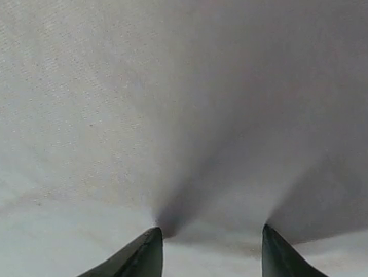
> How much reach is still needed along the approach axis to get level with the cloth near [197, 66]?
0.6 cm
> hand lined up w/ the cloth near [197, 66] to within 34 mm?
No
